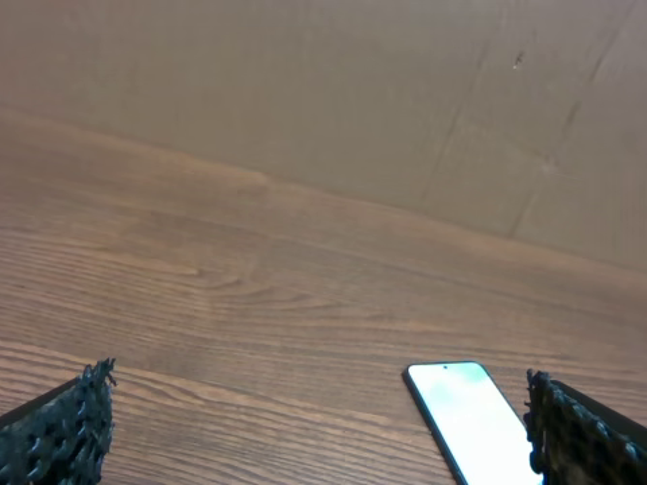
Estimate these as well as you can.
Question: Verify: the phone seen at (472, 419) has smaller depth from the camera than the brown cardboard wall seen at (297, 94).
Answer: yes

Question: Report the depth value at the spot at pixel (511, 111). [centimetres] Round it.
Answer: approx. 57 centimetres

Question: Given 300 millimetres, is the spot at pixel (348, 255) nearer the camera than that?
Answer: no

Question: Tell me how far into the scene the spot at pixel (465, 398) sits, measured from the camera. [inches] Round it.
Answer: approx. 13 inches

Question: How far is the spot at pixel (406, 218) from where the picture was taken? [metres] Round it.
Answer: approx. 0.61 metres

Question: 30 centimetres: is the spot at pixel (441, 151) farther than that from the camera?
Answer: yes

